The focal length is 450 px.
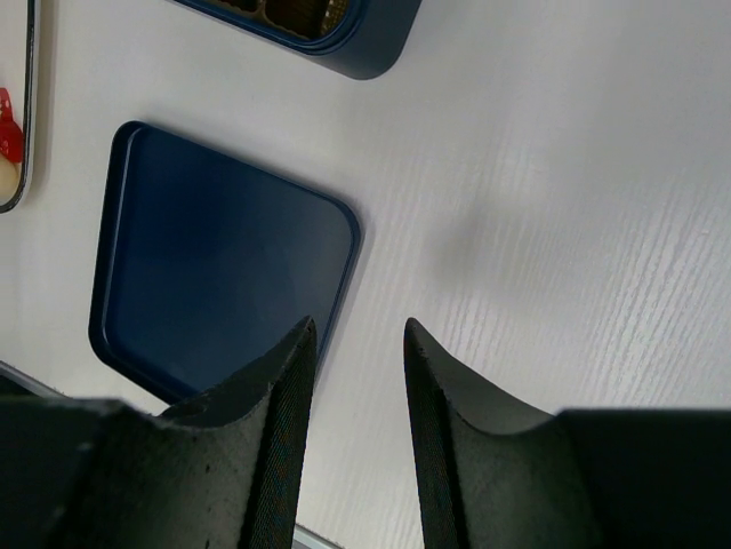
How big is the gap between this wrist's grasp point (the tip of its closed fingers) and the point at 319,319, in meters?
0.125

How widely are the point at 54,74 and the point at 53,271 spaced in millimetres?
149

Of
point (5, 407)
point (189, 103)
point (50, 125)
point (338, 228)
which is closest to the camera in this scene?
point (5, 407)

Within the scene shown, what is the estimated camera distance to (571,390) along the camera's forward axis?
0.224 metres

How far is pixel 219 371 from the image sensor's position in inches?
12.22

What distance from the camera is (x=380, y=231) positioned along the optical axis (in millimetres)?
247

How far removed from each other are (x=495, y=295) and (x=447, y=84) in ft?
0.355

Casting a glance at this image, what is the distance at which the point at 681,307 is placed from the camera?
0.200 metres

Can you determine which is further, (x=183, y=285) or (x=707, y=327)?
(x=183, y=285)

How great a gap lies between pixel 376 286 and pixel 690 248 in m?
0.150

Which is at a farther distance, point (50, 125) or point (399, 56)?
point (50, 125)

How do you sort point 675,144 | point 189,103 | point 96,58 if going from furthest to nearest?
point 96,58 > point 189,103 > point 675,144

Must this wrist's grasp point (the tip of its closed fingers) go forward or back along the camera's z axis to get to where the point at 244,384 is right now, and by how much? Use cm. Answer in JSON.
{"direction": "back", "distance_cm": 6.1}

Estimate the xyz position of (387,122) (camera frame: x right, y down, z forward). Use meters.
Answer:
(0.011, -0.079, 0.234)

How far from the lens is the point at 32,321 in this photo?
381 millimetres

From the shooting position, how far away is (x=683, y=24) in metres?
0.181

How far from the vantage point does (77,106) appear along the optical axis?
0.314 metres

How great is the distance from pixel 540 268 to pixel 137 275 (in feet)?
0.892

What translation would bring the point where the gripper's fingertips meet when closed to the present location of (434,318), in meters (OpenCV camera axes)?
(0.040, 0.006, 0.095)

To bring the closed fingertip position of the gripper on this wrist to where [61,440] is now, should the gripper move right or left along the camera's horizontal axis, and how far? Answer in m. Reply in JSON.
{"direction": "left", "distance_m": 0.020}

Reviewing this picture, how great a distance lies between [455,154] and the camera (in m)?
0.224

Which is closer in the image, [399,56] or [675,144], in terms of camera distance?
[675,144]

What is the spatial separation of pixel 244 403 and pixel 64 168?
0.341 metres

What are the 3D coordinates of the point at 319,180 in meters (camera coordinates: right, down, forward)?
(-0.027, -0.053, 0.255)

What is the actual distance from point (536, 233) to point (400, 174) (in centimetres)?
7.5

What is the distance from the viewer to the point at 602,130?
0.198 meters

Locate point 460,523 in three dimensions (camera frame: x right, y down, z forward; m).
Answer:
(0.014, 0.038, 0.068)
